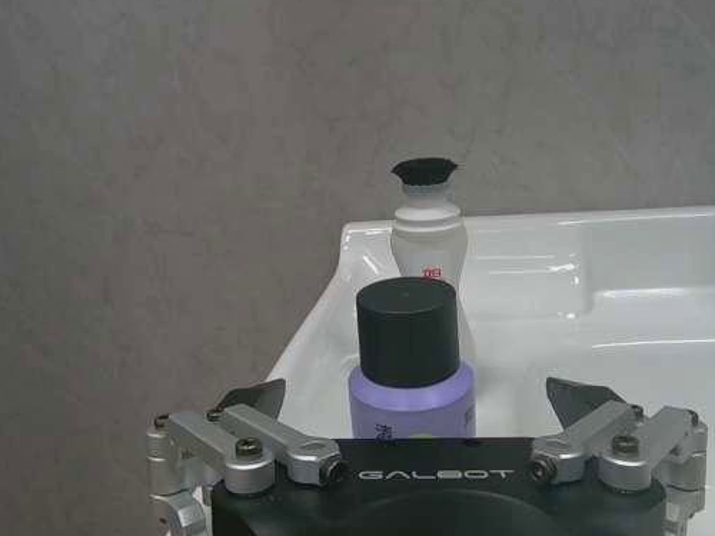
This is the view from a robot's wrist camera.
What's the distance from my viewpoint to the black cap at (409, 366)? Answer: 16 cm
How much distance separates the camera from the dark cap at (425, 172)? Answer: 28 cm
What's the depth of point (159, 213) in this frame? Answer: 54 cm
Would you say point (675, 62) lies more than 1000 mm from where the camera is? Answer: no
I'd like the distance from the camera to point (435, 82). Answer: 46 cm
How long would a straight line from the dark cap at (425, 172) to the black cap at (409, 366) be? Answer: 15 cm
